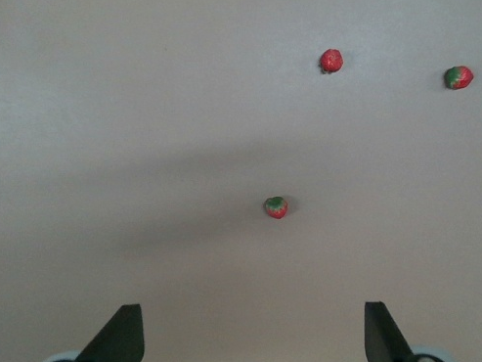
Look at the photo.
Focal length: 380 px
Prompt: How far does the arm still need to advance before the fingertips are even with the small red strawberry at (275, 205)? No need to be exact.
Response: 41cm

